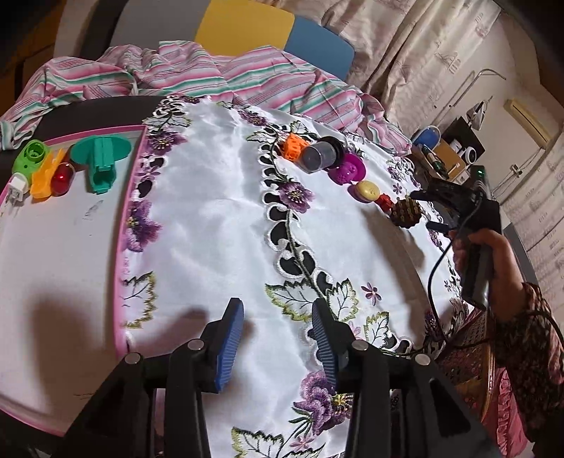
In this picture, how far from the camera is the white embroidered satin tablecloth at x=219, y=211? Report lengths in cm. 20.6 centimetres
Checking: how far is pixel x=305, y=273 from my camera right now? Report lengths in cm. 20.3 centimetres
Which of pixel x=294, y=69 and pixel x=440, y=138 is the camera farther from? Pixel x=440, y=138
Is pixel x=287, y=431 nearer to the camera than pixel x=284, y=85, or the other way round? Pixel x=287, y=431
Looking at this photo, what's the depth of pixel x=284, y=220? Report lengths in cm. 23.2 centimetres
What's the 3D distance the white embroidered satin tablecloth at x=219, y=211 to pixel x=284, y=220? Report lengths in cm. 7.1 centimetres
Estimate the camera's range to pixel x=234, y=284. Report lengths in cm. 17.3 centimetres
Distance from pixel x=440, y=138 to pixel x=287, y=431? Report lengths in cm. 264.2 centimetres
